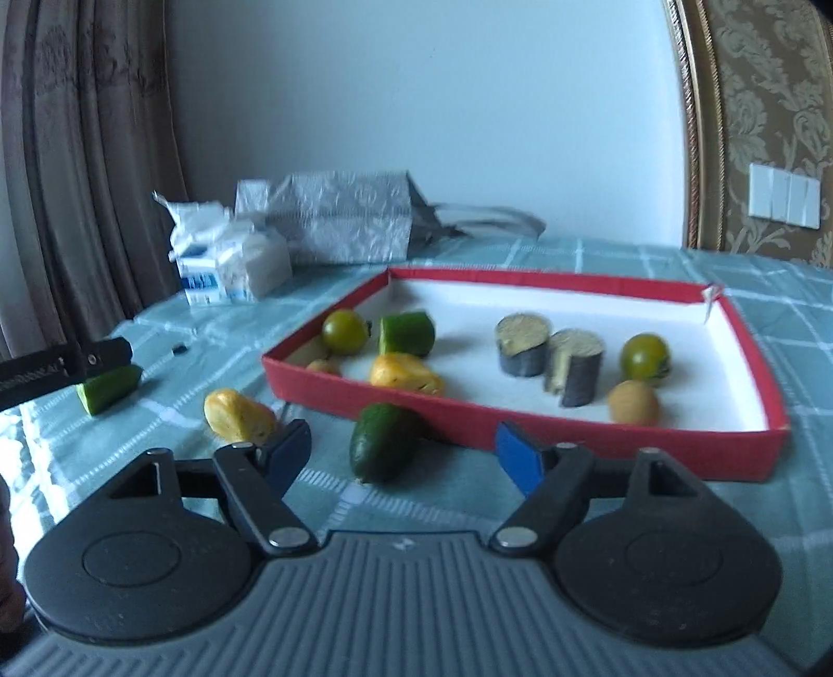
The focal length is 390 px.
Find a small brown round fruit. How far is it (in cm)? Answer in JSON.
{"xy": [631, 403], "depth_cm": 17.3}
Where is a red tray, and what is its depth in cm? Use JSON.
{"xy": [605, 297], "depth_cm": 30.2}
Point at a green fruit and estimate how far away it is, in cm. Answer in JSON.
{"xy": [389, 431], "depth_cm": 18.5}
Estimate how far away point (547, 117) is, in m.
0.594
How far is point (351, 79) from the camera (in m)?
0.699
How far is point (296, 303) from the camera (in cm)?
42.8
